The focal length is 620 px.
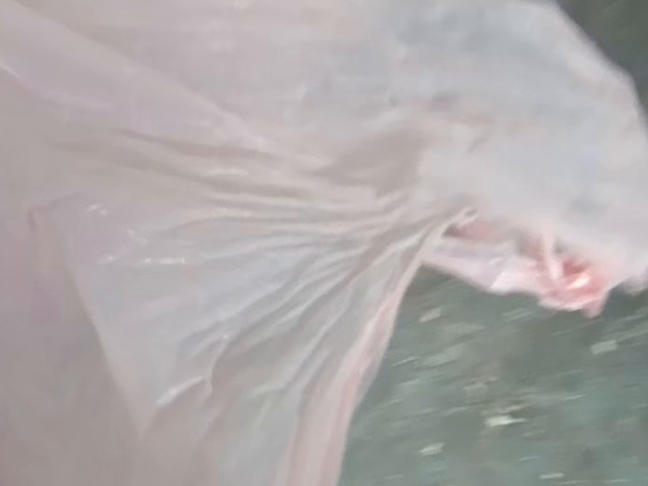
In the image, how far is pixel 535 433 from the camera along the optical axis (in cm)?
26.5

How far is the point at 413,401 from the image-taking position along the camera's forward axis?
24.1 centimetres

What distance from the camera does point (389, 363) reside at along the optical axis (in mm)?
239

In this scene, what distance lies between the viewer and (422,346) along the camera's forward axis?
24.7 cm

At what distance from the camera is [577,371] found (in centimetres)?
28.0

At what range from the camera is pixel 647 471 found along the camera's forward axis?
28.9 cm

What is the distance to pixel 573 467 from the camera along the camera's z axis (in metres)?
0.271
